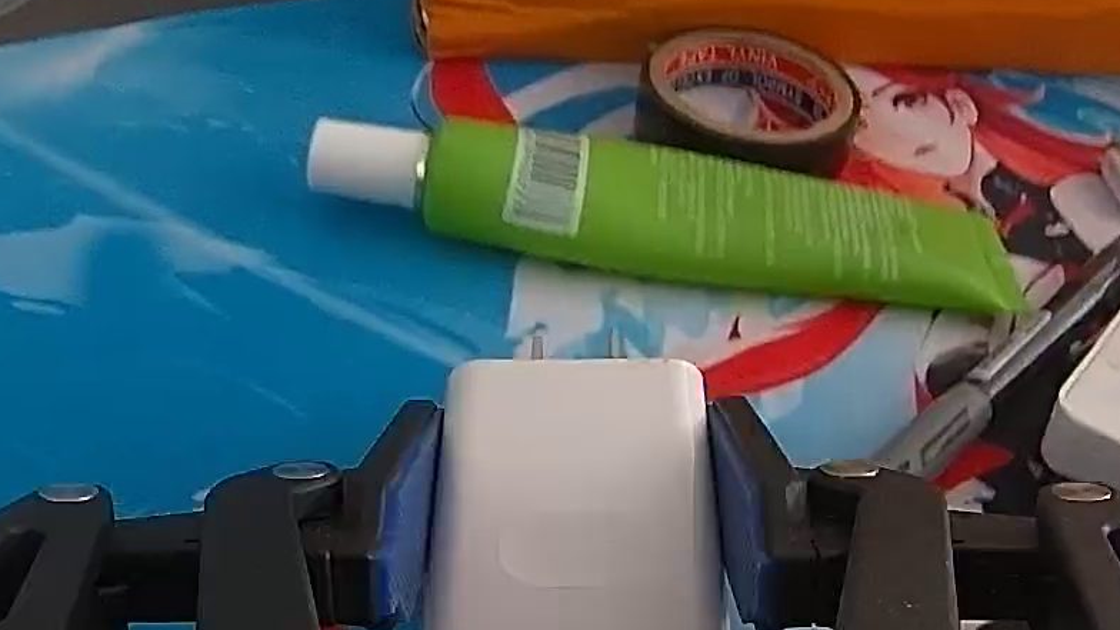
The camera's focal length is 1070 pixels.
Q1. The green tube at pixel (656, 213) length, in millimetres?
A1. 156 mm.

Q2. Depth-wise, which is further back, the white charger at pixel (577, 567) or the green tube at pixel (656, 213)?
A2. The green tube.

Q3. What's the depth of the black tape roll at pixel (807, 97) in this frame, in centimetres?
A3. 27.5 cm.

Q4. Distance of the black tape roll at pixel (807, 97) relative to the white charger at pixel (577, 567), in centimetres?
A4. 18.1 cm.

